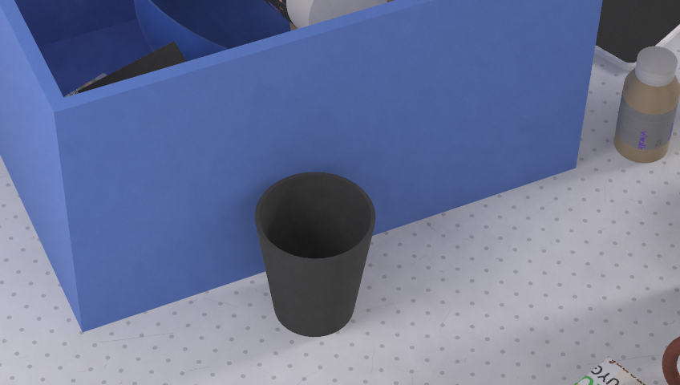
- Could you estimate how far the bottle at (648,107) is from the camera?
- About 1.42 metres
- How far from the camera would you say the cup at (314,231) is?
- About 1.36 metres
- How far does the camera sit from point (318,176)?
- About 1.32 metres
